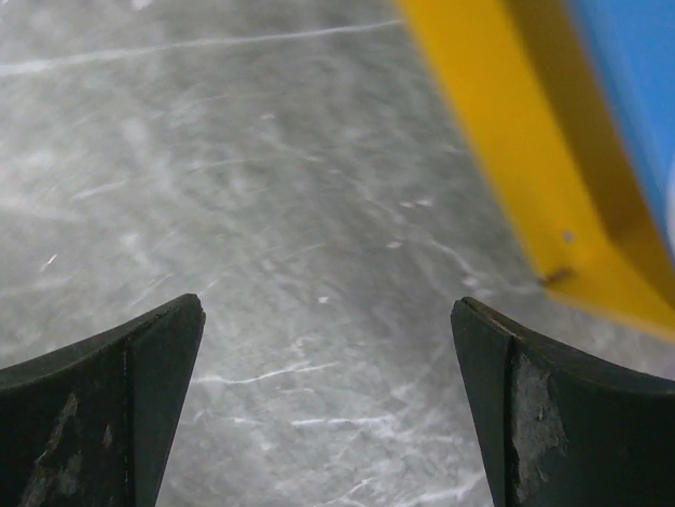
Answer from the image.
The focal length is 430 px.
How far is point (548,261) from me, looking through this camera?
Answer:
34.9 cm
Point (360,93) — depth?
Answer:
29.6 cm
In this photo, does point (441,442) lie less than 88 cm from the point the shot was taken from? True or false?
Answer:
true
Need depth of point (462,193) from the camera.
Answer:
32.8 cm
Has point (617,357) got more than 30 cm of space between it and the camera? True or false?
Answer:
true
